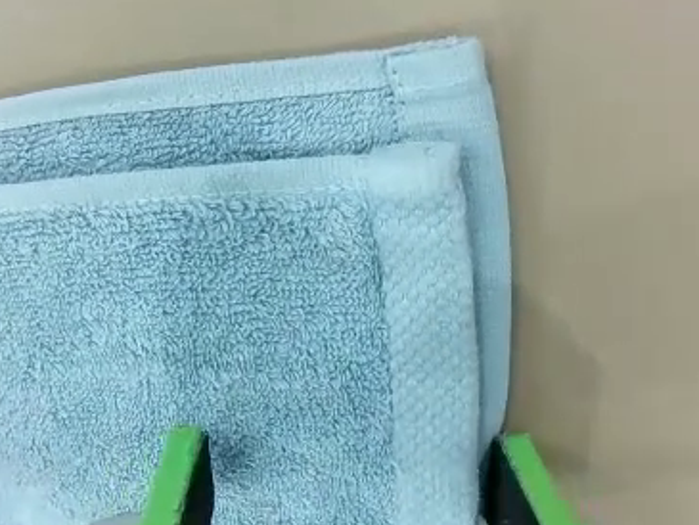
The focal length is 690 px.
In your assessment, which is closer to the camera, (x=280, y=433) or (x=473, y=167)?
(x=473, y=167)

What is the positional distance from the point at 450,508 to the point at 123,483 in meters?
0.087

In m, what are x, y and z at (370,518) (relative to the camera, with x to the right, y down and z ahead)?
(0.005, 0.059, 0.154)

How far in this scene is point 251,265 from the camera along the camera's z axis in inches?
5.66

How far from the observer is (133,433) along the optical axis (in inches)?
6.53

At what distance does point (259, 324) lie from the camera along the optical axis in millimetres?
148

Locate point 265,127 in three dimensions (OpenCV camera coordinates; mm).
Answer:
(-17, -27, 135)

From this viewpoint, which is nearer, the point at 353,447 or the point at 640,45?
the point at 640,45

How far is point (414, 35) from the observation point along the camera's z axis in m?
0.125

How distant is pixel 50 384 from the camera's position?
16.9 centimetres

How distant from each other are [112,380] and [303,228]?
0.215 feet

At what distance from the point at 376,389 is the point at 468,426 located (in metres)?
0.021

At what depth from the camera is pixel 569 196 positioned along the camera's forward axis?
12.7cm

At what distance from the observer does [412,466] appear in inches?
5.77

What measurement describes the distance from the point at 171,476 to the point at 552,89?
101 millimetres

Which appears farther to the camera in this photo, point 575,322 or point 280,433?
point 280,433

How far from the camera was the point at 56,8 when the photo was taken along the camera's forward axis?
0.138 metres

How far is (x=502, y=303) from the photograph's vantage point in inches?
5.29

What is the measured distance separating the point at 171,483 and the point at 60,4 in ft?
0.341

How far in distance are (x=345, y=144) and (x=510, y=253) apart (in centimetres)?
3.8

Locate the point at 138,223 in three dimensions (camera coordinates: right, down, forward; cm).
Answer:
(-4.6, -0.9, 14.6)
